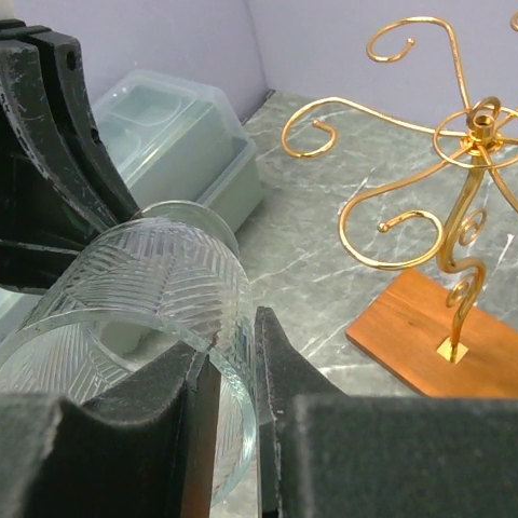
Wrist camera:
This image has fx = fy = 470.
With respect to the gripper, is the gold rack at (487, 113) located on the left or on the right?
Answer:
right
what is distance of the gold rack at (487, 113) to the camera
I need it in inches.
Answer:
10.9
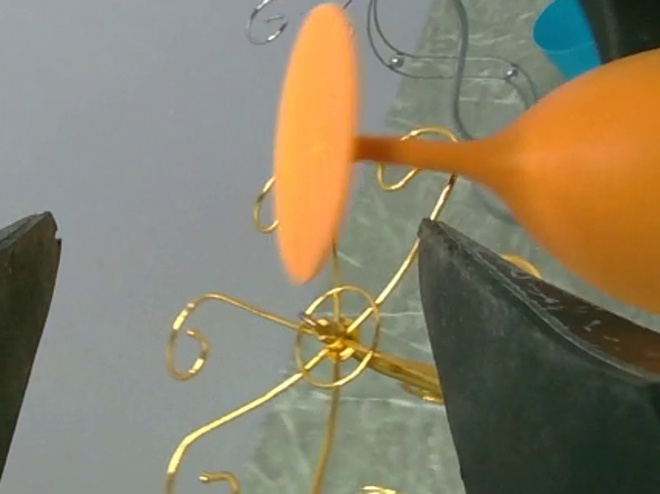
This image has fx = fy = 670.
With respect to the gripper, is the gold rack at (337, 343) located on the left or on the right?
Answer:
right
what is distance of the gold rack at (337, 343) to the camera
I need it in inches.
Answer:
14.0
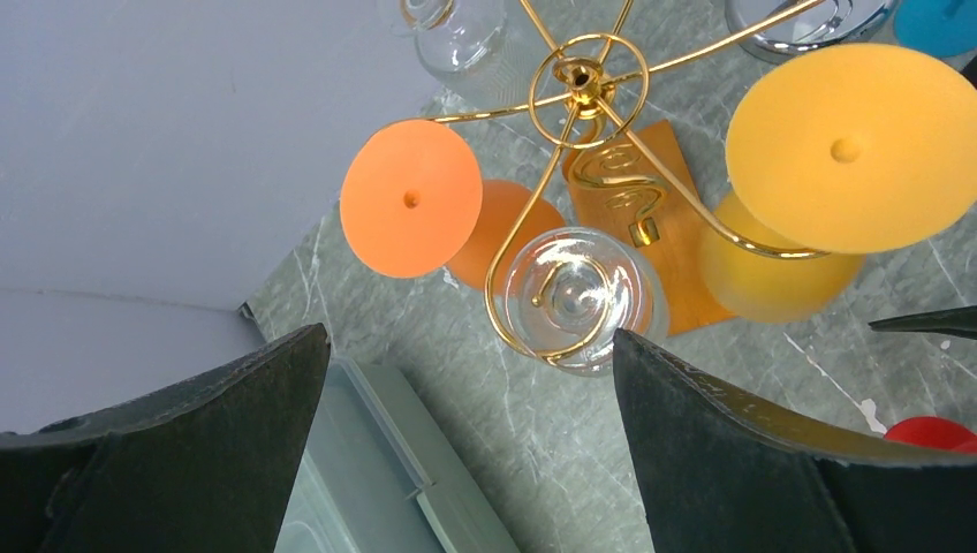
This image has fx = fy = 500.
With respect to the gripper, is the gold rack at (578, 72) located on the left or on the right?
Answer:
right
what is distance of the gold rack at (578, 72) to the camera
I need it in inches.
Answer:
8.8
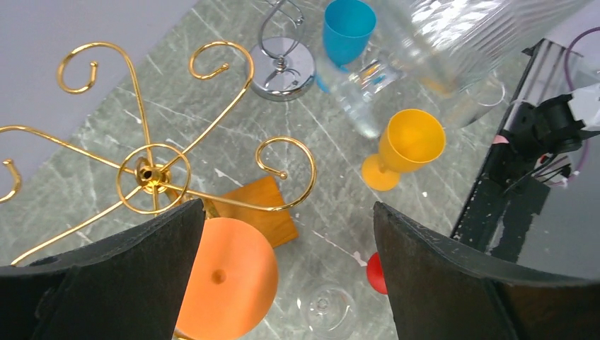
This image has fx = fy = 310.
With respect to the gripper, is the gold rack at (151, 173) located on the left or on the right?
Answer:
left
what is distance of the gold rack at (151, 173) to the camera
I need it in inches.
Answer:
9.1
